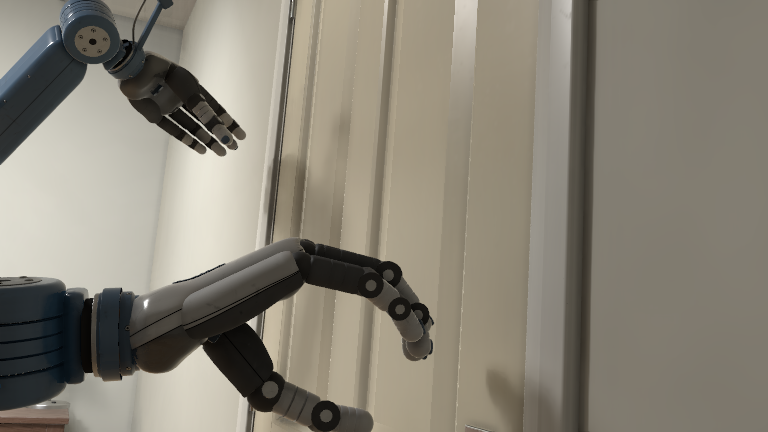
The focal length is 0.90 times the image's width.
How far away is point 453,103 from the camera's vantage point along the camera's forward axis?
0.722 metres

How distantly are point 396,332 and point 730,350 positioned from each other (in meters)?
0.428

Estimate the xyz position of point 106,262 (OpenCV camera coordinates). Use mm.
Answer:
(-1153, 193, 2872)

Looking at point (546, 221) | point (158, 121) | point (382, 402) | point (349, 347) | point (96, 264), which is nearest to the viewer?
point (546, 221)

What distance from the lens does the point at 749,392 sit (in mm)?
365

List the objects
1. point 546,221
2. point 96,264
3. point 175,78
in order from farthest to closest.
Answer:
point 96,264 > point 175,78 > point 546,221

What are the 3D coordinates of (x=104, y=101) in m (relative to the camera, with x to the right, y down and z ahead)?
(-1.193, -0.489, 2.950)

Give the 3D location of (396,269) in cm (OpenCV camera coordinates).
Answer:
(1.0, 4.1, 52.9)

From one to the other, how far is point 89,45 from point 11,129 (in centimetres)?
18.2

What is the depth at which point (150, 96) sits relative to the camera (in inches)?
44.99

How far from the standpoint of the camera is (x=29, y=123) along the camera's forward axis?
41.51 inches

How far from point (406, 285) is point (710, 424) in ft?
0.757

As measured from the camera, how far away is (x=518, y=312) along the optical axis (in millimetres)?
561

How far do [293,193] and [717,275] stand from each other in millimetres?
871

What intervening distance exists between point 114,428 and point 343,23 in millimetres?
2321

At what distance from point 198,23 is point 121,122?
0.611m

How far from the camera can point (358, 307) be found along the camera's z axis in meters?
0.863

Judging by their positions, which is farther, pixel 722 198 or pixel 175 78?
pixel 175 78

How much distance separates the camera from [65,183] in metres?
2.844

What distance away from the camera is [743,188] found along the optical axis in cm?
38.5

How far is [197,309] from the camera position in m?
0.466

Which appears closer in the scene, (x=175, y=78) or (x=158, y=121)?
(x=175, y=78)

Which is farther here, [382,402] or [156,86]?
[156,86]
